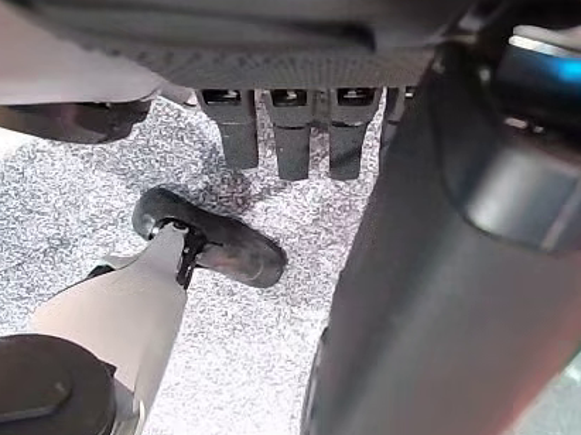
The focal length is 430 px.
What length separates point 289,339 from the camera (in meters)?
0.621

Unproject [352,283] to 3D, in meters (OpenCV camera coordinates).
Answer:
(0.010, 0.011, 0.070)

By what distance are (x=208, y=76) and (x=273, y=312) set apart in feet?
1.822

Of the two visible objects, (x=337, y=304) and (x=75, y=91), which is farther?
(x=75, y=91)

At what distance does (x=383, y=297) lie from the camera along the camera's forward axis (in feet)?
0.191

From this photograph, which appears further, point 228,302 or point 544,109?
point 228,302

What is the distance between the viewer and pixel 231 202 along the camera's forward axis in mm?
564

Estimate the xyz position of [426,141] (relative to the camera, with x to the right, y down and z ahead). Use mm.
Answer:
(16, -9, 51)

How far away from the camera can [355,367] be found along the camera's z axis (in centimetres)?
6.8

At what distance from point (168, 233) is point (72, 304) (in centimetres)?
19.1

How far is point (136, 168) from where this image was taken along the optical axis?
55.7cm

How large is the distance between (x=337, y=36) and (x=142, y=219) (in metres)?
0.525

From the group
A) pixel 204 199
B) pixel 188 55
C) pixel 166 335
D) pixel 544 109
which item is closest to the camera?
pixel 544 109

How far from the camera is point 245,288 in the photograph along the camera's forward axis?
1.978ft

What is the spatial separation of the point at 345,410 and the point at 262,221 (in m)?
0.501

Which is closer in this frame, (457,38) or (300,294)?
(457,38)

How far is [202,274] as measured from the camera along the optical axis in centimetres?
60.1

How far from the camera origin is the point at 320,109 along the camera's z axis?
0.130m

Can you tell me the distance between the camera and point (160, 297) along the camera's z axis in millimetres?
356

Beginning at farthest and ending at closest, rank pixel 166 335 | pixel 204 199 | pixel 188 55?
pixel 204 199 > pixel 166 335 > pixel 188 55

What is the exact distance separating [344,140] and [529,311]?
0.101 m

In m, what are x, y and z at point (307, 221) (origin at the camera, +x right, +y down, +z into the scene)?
(0.024, 0.004, 0.564)

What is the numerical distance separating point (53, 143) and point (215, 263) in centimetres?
25.7
